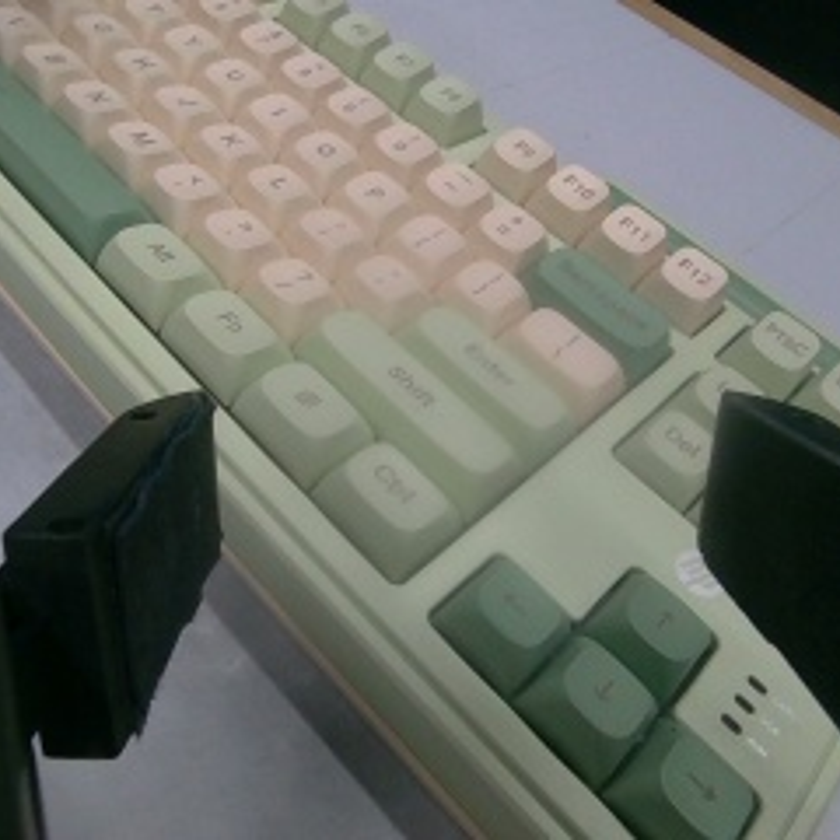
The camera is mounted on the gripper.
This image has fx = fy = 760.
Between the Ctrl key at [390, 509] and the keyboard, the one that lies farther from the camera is the keyboard.
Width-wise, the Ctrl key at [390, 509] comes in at 0.9 inches.
